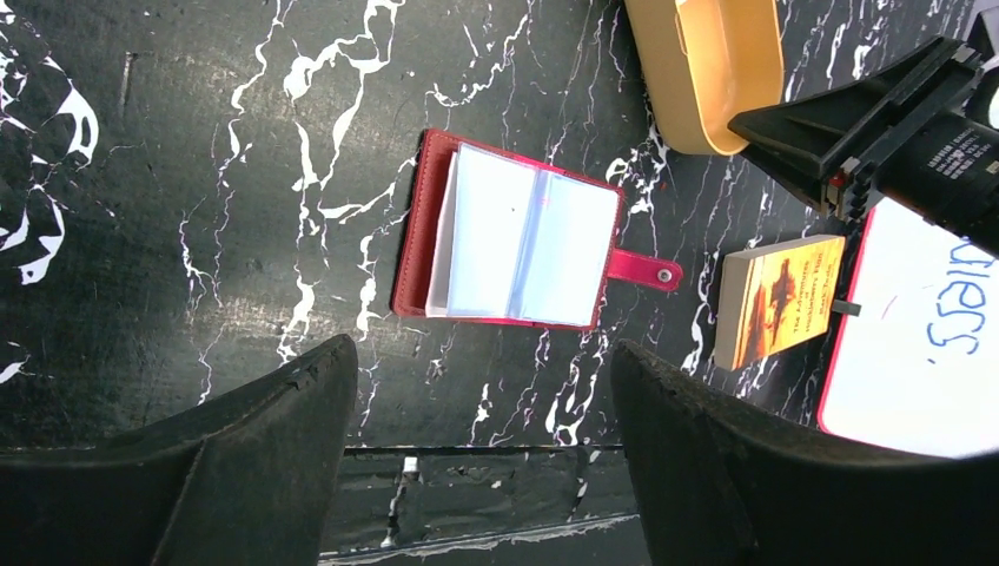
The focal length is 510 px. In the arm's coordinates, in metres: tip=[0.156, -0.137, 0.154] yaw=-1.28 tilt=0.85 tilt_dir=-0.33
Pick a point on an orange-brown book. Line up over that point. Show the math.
Orange-brown book: pixel (779, 277)
Going straight down, the gripper lands at: (334, 272)
Error right in the image ≈ 0.403 m
Error up in the image ≈ -0.040 m
Image right, in the arm's axes = (cos(yaw), sin(yaw)) = (cos(-1.28), sin(-1.28)) = (0.287, -0.958)
Image up, in the arm's axes = (-sin(yaw), cos(yaw)) = (0.958, 0.287)
Move = error right · image right + error up · image up = 0.403 · (0.287, -0.958) + (-0.040) · (0.958, 0.287) = (0.077, -0.398) m
Target = tip + move = (0.156, -0.137) + (0.077, -0.398) = (0.233, -0.535) m
Distance to move = √(0.077² + (-0.398)²) = 0.405 m
Already lined up (within 0.02 m)? 0.405 ≥ 0.02, so no
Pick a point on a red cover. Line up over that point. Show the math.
Red cover: pixel (636, 268)
Going straight down, the gripper lands at: (334, 272)
Error right in the image ≈ 0.215 m
Error up in the image ≈ -0.015 m
Image right, in the arm's axes = (cos(yaw), sin(yaw)) = (cos(-1.28), sin(-1.28)) = (0.287, -0.958)
Image up, in the arm's axes = (-sin(yaw), cos(yaw)) = (0.958, 0.287)
Move = error right · image right + error up · image up = 0.215 · (0.287, -0.958) + (-0.015) · (0.958, 0.287) = (0.047, -0.210) m
Target = tip + move = (0.156, -0.137) + (0.047, -0.210) = (0.203, -0.347) m
Distance to move = √(0.047² + (-0.210)²) = 0.215 m
Already lined up (within 0.02 m)? 0.215 ≥ 0.02, so no
